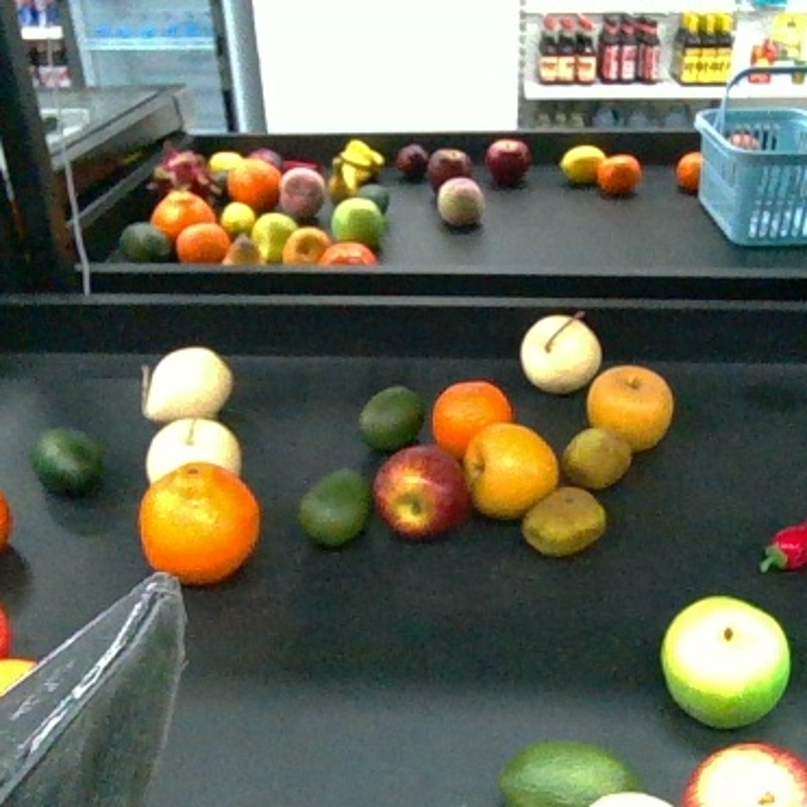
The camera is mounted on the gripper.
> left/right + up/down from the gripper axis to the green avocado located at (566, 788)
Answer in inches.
2.2 inches to the right, 14.5 inches down
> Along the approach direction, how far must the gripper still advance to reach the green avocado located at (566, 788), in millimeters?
248 millimeters
